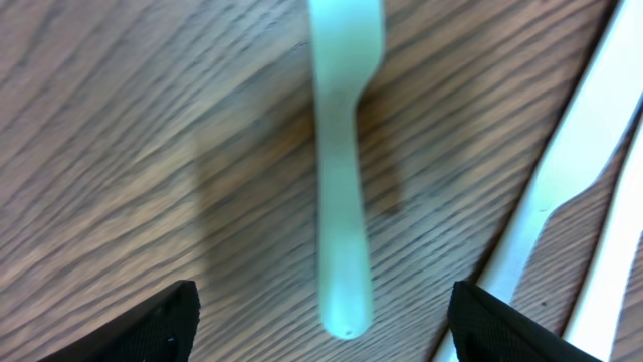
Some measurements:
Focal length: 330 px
* **the pale utensil handle near column 345, row 267 breadth:** 1.7 centimetres
* **the white plastic utensil handle near column 590, row 331 z distance from camera:** 13.8 centimetres
* **the pale utensil handle near column 345, row 267 camera depth:** 13.0 centimetres
